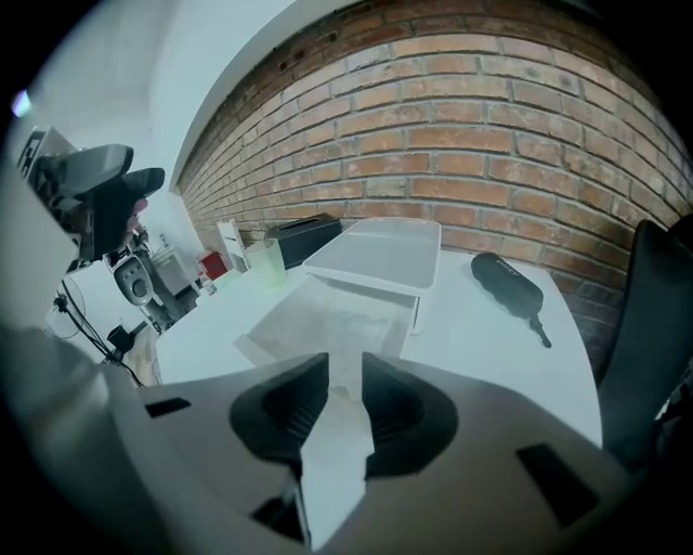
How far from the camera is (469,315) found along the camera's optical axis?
0.220 metres

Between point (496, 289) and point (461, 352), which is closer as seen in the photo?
point (461, 352)

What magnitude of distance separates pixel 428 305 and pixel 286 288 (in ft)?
0.953

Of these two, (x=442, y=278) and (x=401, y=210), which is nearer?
(x=442, y=278)

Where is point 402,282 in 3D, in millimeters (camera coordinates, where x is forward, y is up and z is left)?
(185, -8, -65)

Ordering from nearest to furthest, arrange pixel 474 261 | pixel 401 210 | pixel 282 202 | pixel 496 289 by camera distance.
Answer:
pixel 496 289 < pixel 474 261 < pixel 401 210 < pixel 282 202

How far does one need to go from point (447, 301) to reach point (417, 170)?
302 millimetres

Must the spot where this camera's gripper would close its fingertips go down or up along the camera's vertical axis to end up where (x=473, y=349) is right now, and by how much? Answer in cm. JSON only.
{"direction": "down", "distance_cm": 4.6}

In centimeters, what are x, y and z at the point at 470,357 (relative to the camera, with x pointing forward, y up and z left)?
(16.9, -10.6, -16.1)

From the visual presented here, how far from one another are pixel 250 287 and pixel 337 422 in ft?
1.172

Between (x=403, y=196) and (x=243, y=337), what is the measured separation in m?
0.438

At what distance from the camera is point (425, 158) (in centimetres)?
30.4

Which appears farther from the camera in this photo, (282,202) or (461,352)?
(282,202)

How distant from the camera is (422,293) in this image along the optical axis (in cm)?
17.1

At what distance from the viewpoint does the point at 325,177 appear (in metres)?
0.457

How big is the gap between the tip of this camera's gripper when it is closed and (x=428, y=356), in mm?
147

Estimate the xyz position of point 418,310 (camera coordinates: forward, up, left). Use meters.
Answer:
(0.183, -0.041, -0.086)

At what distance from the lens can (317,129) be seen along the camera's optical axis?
1.232 ft

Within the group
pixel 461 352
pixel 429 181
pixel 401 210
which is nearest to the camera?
pixel 461 352

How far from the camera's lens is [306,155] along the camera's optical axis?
441 mm

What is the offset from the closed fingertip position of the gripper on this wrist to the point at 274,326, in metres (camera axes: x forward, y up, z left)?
(0.090, -0.013, 0.087)

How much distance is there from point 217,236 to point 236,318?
144.1 centimetres

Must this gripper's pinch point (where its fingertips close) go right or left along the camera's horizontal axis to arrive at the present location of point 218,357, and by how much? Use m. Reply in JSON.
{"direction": "left", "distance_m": 0.214}

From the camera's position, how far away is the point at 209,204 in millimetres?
1021

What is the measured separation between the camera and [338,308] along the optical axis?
0.252m

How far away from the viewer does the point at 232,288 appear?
386 millimetres

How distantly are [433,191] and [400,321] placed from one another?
31.7cm
